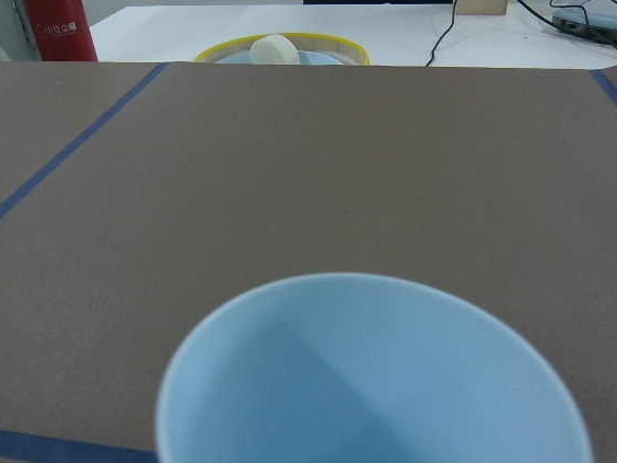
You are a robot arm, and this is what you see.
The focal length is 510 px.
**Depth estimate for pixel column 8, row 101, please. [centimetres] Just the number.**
45.4

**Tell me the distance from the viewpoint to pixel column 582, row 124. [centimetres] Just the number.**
37.2

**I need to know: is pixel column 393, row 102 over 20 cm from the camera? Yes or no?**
yes

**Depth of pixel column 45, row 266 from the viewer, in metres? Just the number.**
0.264

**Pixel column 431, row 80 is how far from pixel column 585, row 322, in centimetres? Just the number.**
28.6

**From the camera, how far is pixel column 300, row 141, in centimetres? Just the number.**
36.6

